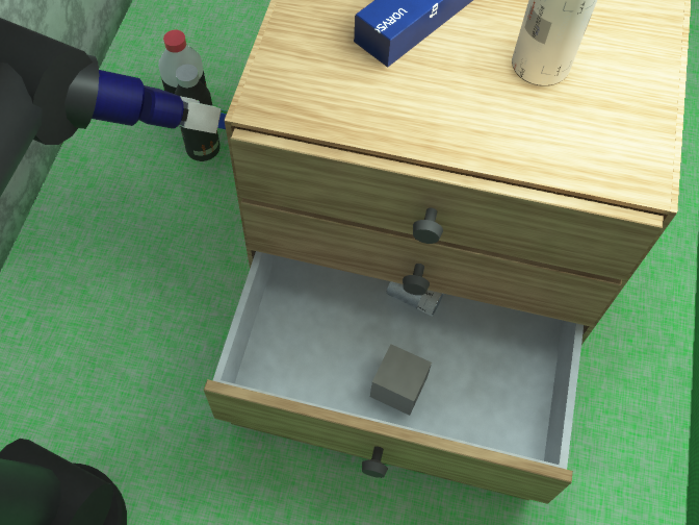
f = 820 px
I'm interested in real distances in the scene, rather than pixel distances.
**How far do you reckon the spot at (x=285, y=43) is from the spot at (x=415, y=472)? A rough figure will do. Reply in plain English.**
Just about 55 cm.

**Guess how far the cube located at (x=399, y=379) is from the lens. A rough figure will do. Reply in plain English.**
It's about 90 cm away.

**Is the spot at (x=285, y=43) nearer to the camera than the spot at (x=340, y=281), or the other way round? Reply in plain English.**
The spot at (x=285, y=43) is nearer.

**please estimate depth for the spot at (x=540, y=198)
A rough figure will do. Reply in plain English.**
71 cm from the camera.

**The spot at (x=415, y=472) or the spot at (x=108, y=489), farther from camera? Reply in plain English.**
The farther one is the spot at (x=415, y=472).

**how far away is the spot at (x=446, y=299) from the camera in this shot
A rough figure will do. Reply in plain English.**
About 101 cm from the camera.

